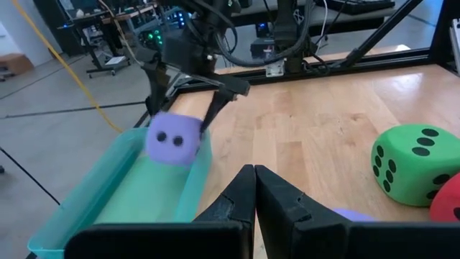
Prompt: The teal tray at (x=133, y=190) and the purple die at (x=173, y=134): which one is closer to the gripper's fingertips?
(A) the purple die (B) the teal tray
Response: (A)

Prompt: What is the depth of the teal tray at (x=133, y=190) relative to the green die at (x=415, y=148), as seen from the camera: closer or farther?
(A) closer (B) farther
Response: (B)

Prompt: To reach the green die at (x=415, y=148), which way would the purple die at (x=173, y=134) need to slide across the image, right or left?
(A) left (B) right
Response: (B)

